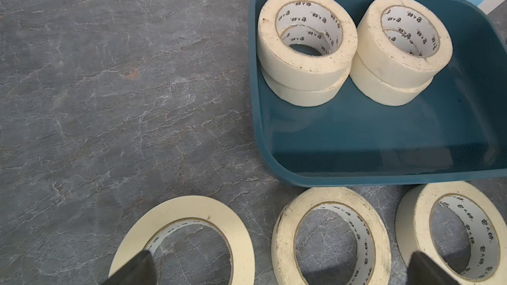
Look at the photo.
Input: Before grasping the dark teal storage box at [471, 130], does the gripper need to go left? Answer yes or no.
Output: no
